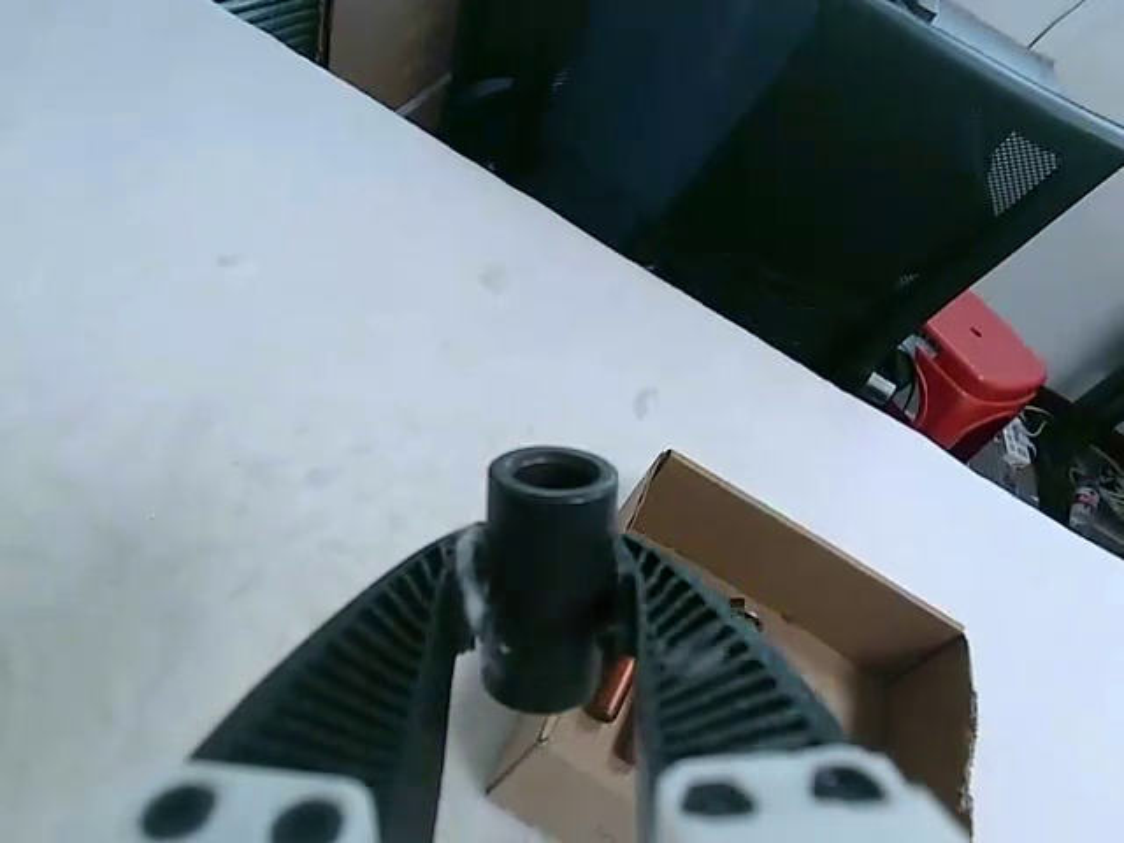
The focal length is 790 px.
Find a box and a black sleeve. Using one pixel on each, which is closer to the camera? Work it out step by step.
Box: at (826, 606), depth ≈ 36.6 cm
Black sleeve: at (554, 501), depth ≈ 11.4 cm
Comparison: 11.4 < 36.6
Answer: black sleeve
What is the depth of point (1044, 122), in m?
0.528
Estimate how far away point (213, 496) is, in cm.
30.5
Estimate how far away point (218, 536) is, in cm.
29.5
